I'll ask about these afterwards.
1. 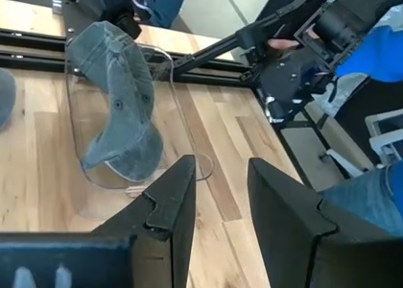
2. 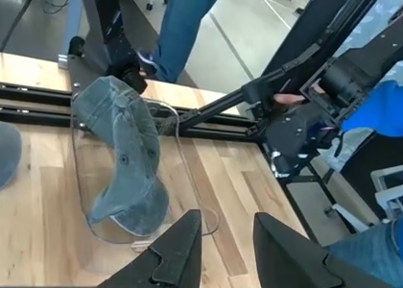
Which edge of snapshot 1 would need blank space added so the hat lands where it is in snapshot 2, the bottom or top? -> Top.
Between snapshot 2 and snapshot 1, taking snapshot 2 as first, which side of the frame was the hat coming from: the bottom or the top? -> The bottom.
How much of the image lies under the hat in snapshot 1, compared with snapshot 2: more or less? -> More.
